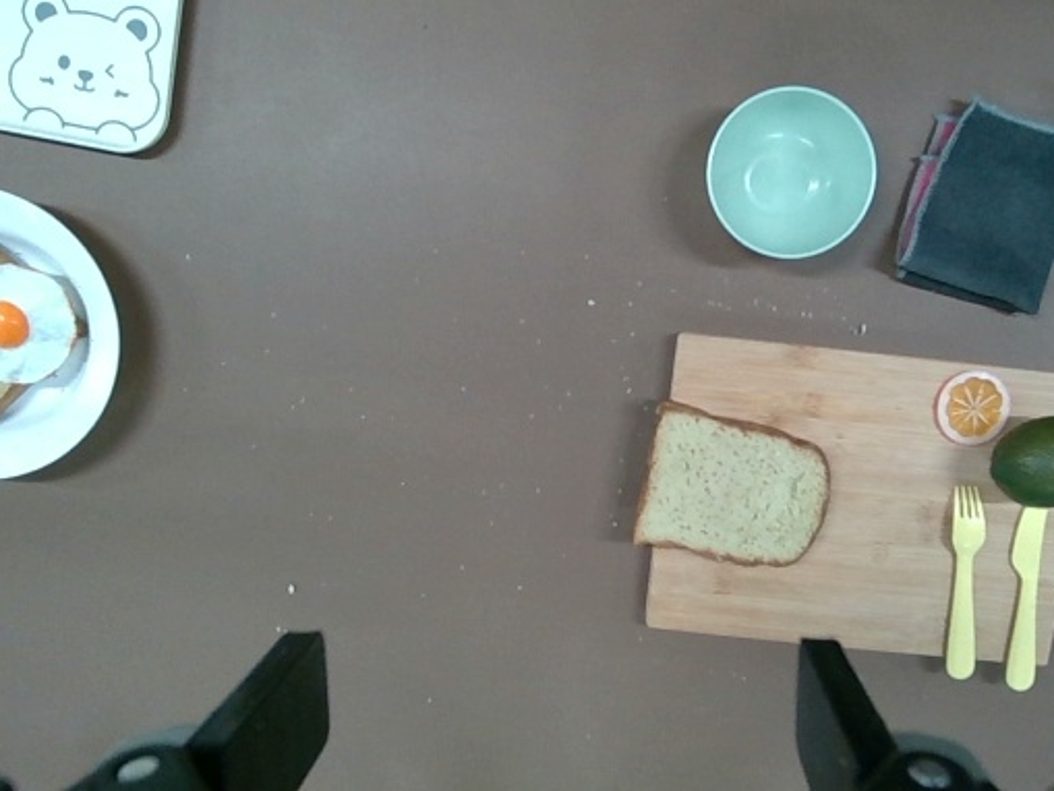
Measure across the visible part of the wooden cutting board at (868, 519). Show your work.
Actual size: about 23.7 cm
Opposite edges: (855, 646), (885, 354)
Size in pixels = sqrt((885 - 855)^2 + (646 - 354)^2) = 294 px
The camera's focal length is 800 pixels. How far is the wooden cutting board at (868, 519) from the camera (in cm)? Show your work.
Depth = focal length * actual size / size in pixels = 800 * 23.7 / 294 = 64.5 cm
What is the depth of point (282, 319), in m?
0.63
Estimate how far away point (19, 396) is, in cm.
62.5
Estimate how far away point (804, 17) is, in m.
0.60
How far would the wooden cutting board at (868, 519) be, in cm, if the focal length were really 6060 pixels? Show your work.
Depth = focal length * actual size / size in pixels = 6060 * 23.7 / 294 = 488.5 cm
